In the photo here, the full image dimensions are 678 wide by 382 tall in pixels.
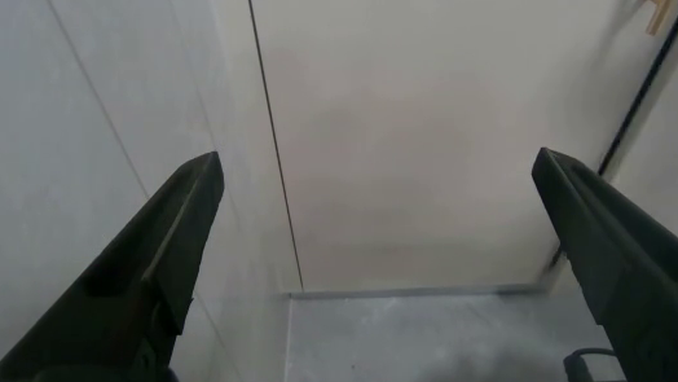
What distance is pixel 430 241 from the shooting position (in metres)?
0.627

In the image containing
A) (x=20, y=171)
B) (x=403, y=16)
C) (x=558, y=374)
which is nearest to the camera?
(x=20, y=171)

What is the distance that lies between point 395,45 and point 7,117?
333 mm

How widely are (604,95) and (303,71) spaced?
12.92 inches

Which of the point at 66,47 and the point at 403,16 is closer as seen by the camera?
the point at 66,47

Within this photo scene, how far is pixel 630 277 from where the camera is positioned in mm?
83

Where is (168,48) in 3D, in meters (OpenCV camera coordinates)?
(-0.111, -0.093, 0.275)

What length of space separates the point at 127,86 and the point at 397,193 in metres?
0.389

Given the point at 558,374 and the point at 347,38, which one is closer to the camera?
the point at 347,38

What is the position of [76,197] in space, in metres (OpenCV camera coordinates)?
(-0.107, 0.003, 0.174)

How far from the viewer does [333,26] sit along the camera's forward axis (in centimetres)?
38.9

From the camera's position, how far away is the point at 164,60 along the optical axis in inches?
10.50

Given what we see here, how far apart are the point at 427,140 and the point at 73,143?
0.386m

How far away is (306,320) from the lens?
73.1 centimetres

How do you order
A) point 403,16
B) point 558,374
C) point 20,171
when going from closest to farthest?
point 20,171, point 403,16, point 558,374

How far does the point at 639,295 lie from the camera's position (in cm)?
8.1

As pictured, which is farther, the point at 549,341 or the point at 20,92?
the point at 549,341

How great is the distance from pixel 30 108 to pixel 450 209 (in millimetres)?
501

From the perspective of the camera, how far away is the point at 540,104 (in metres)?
0.455

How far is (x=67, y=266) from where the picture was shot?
0.548ft

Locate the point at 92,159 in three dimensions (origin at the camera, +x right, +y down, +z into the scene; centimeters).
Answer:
(-10.7, -1.4, 18.5)

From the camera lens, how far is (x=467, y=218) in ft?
1.924

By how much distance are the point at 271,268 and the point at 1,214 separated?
475 mm
